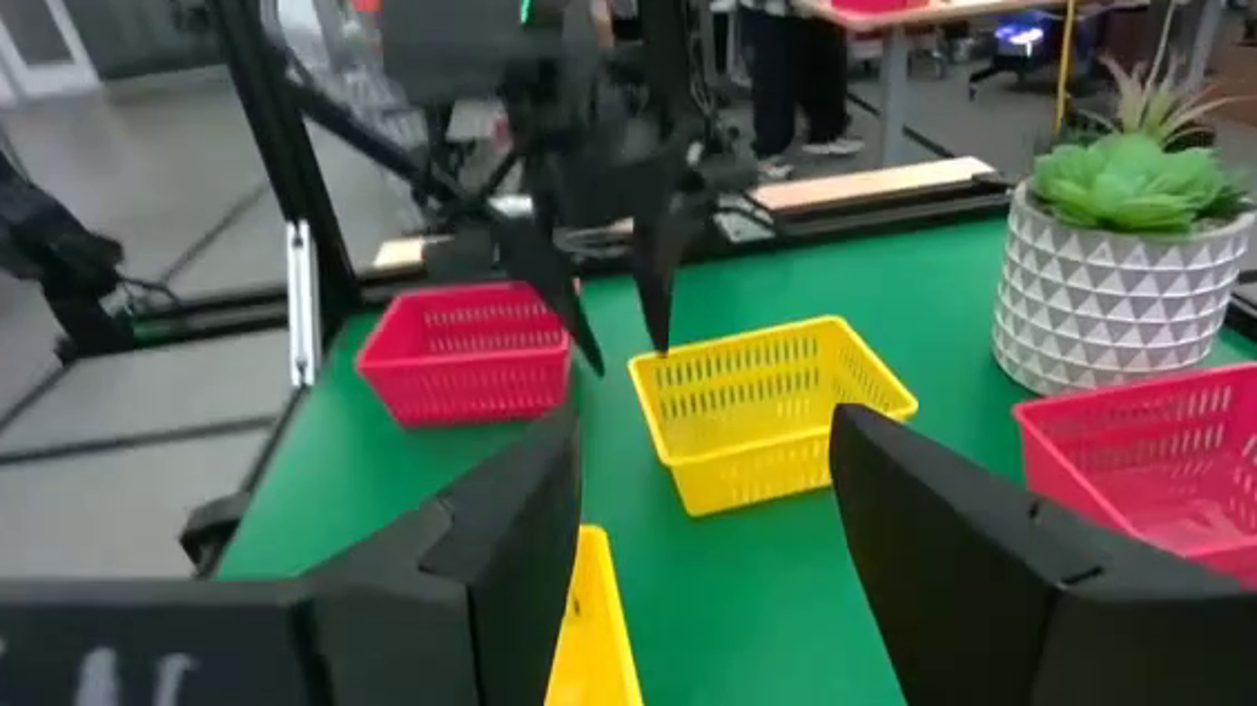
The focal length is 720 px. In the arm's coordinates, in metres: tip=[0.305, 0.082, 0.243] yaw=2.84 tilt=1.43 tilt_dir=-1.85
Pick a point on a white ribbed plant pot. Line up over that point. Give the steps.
White ribbed plant pot: at (1111, 308)
Going straight down, the gripper lands: below the image
Gap right in the image ≈ 0.247 m
Gap up in the image ≈ 0.288 m
Image right, in the arm's axes = (cos(yaw), sin(yaw)) = (cos(2.84), sin(2.84)) = (-0.955, 0.297)
Image up, in the arm's axes = (-sin(yaw), cos(yaw)) = (-0.297, -0.955)
Move = gap right * image right + gap up * image up = 0.247 * (-0.955, 0.297) + 0.288 * (-0.297, -0.955) = (-0.321, -0.202) m
Goal = tip + move = (0.305, 0.082) + (-0.321, -0.202) = (-0.016, -0.120) m
Distance to move = sqrt((-0.321)^2 + (-0.202)^2) = 0.379 m
Lined up to begin with (within 0.02 m)? 0.379 >= 0.02, so no
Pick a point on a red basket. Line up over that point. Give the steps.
Red basket: at (1195, 459)
Going straight down, the gripper lands: below the image
Gap right in the image ≈ 0.276 m
Gap up in the image ≈ 0.235 m
Image right, in the arm's axes = (cos(yaw), sin(yaw)) = (cos(2.84), sin(2.84)) = (-0.955, 0.297)
Image up, in the arm's axes = (-sin(yaw), cos(yaw)) = (-0.297, -0.955)
Move = gap right * image right + gap up * image up = 0.276 * (-0.955, 0.297) + 0.235 * (-0.297, -0.955) = (-0.333, -0.142) m
Goal = tip + move = (0.305, 0.082) + (-0.333, -0.142) = (-0.028, -0.060) m
Distance to move = sqrt((-0.333)^2 + (-0.142)^2) = 0.362 m
Lined up to begin with (within 0.02 m)? 0.362 >= 0.02, so no
